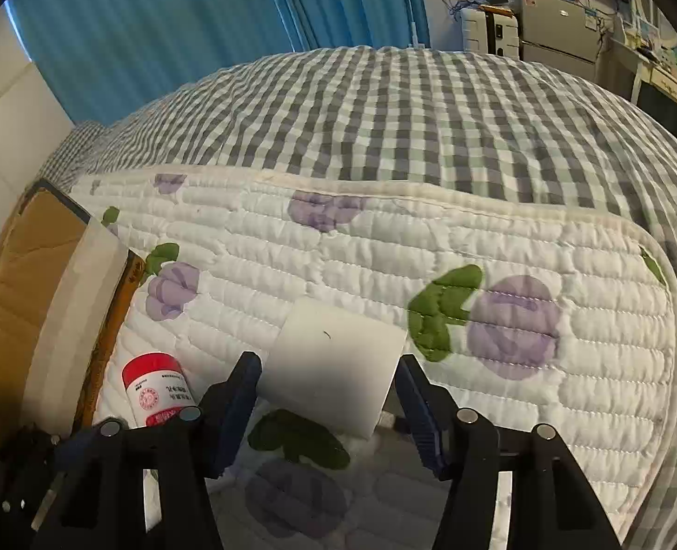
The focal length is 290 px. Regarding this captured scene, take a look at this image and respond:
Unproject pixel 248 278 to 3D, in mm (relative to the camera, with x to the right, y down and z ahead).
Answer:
(-49, 2, 152)

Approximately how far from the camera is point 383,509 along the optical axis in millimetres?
88

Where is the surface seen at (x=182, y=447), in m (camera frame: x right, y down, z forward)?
(-0.038, 0.043, 0.054)

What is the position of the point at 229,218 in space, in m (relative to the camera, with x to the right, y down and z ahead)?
(-0.068, -0.035, 0.167)

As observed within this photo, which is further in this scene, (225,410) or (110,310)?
(110,310)

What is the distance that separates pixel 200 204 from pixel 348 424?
6.49 inches

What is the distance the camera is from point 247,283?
0.151m

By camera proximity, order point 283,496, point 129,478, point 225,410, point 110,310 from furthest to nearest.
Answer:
point 110,310 > point 283,496 > point 225,410 > point 129,478

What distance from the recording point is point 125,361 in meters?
0.142

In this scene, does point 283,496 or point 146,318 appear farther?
point 146,318

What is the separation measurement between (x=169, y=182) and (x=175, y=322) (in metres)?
0.120

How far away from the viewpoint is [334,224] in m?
0.150

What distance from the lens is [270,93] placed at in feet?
0.724

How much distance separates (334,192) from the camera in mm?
157

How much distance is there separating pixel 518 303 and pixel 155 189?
261mm

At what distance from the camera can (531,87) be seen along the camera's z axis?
0.525ft

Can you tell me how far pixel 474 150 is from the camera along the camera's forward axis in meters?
0.146

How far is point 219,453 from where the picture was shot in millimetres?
59

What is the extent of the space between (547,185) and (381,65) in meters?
0.198

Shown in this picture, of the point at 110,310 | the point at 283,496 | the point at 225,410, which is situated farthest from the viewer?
the point at 110,310

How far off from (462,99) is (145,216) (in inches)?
10.44

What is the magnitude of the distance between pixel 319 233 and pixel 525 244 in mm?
104

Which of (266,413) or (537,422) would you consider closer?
(537,422)
